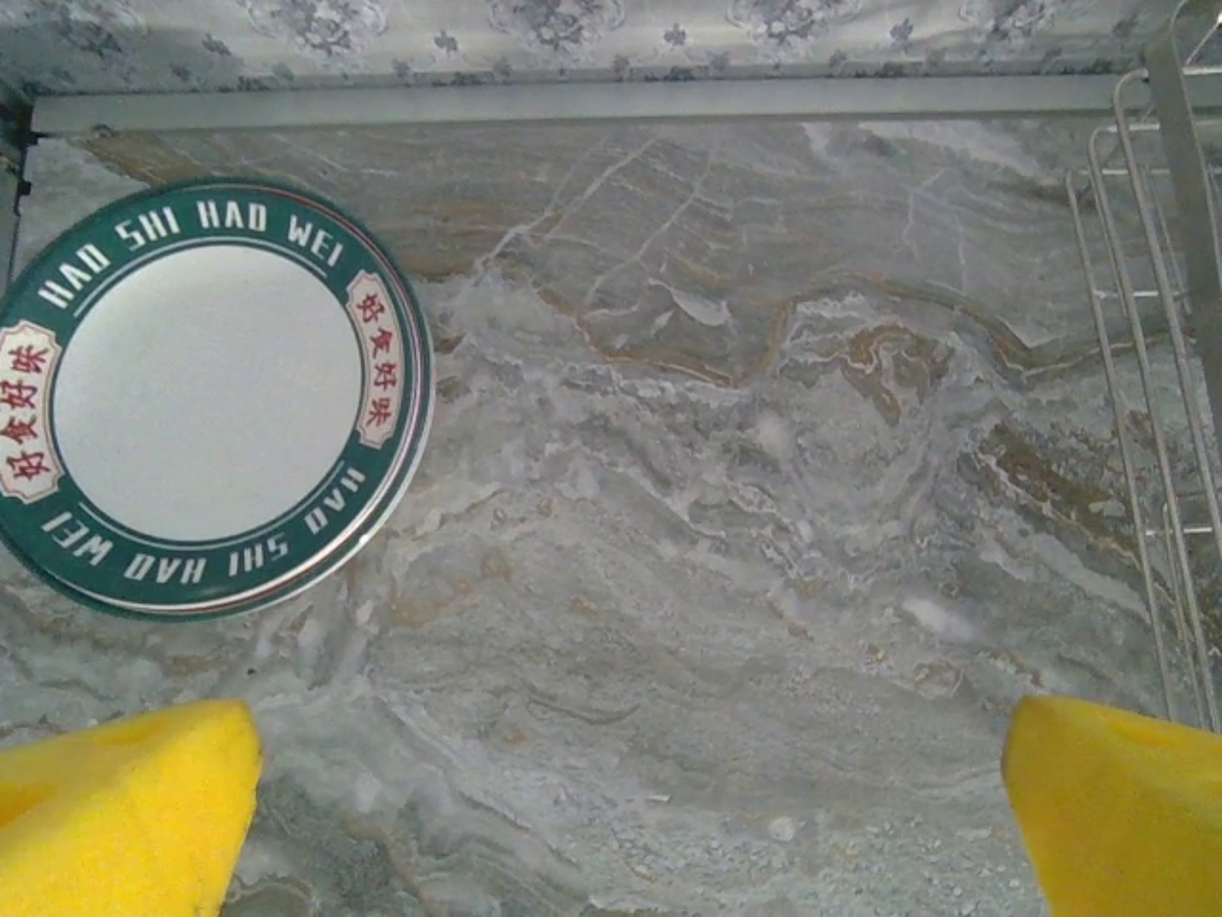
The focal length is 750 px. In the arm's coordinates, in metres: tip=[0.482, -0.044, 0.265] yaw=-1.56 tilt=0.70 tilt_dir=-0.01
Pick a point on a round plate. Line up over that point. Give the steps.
Round plate: at (218, 354)
Where the gripper would land: (624, 679)
Gap right in the image ≈ -0.178 m
Gap up in the image ≈ 0.138 m
Image right, in the arm's axes = (cos(yaw), sin(yaw)) = (cos(-1.56), sin(-1.56)) = (0.011, -1.000)
Image up, in the arm's axes = (-sin(yaw), cos(yaw)) = (1.000, 0.011)
Move = gap right × image right + gap up × image up = -0.178 × (0.011, -1.000) + 0.138 × (1.000, 0.011) = (0.136, 0.180) m
Goal = tip + move = (0.482, -0.044) + (0.136, 0.180) = (0.618, 0.136) m
Distance to move = √(0.136² + 0.180²) = 0.226 m
Lined up already (within 0.02 m)? 0.226 ≥ 0.02, so no
